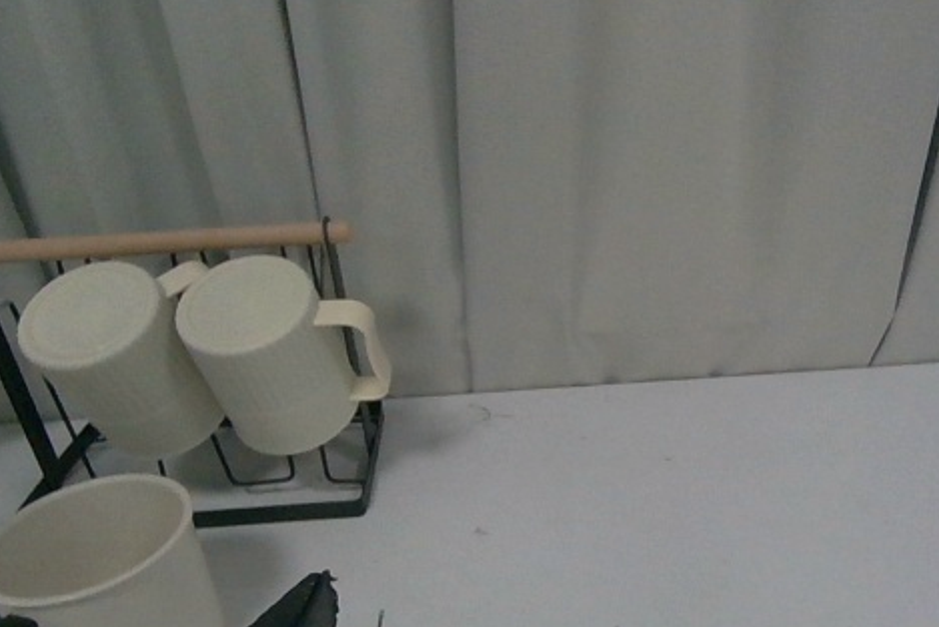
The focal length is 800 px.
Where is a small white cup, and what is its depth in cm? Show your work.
Pixel: (253, 323)
Edges: (236, 258), (339, 430)
Size in pixels = √((339 − 236)² + (430 − 258)²) = 200 px
Physical size ≈ 11.7 cm
Distance from the camera = focal length × physical size ÷ size in pixels = 800 × 11.7 ÷ 200 = 46.8 cm
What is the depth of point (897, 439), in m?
0.596
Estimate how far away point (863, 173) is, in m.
0.562
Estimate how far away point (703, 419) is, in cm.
62.0
